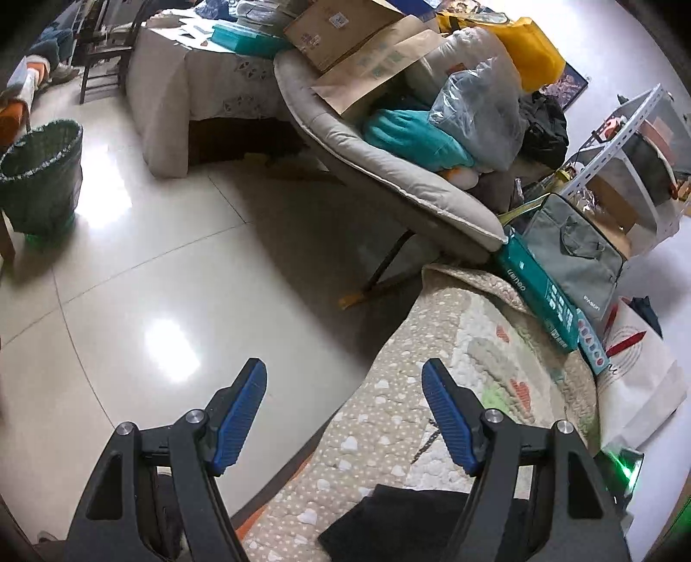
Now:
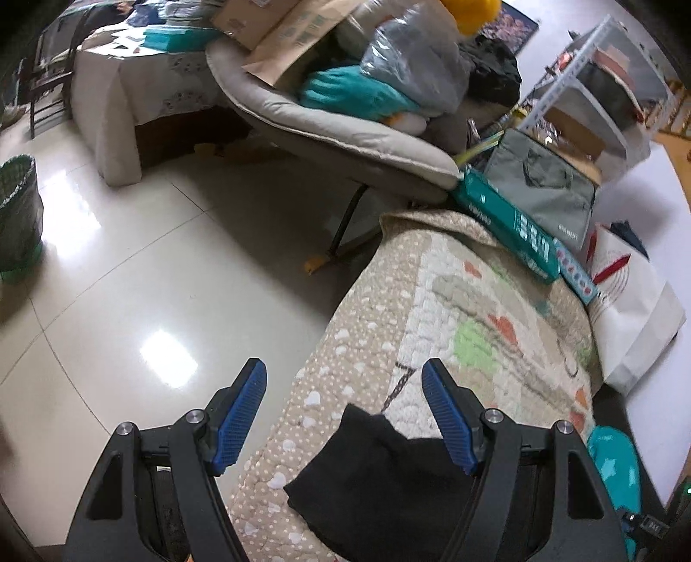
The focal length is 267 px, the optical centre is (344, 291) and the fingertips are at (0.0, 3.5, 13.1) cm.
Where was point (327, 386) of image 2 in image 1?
[365, 433]
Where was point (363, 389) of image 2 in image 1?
[398, 441]
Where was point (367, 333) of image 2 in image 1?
[406, 387]
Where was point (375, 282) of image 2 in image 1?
[416, 336]
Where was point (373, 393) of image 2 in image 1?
[406, 446]
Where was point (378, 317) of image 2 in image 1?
[417, 374]
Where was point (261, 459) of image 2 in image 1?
[293, 494]
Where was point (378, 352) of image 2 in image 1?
[414, 408]
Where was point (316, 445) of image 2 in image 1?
[350, 487]
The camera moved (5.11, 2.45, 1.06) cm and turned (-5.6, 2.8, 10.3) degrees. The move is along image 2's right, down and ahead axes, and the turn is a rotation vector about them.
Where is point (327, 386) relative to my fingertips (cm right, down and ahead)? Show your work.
Match in image 1: (365, 433)
Lens distortion: too large to triangulate
Estimated depth: about 25.9 cm
Right of the camera: about -1.8 cm
Down from the camera: about 9.6 cm
From the fingertips = (right, down, depth) - fingertips = (-1.8, 9.6, 25.9) - (0.0, 3.5, 13.1) = (-1.8, 6.1, 12.8) cm
Would the fingertips close on that exact spot? no
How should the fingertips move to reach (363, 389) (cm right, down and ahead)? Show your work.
Match in image 1: (398, 441)
Lens distortion: too large to triangulate
Estimated depth: about 25.4 cm
Right of the camera: about 1.9 cm
Down from the camera: about 9.8 cm
From the fingertips = (right, down, depth) - fingertips = (1.9, 9.8, 25.4) - (0.0, 3.5, 13.1) = (1.9, 6.3, 12.3) cm
Would the fingertips close on that exact spot? no
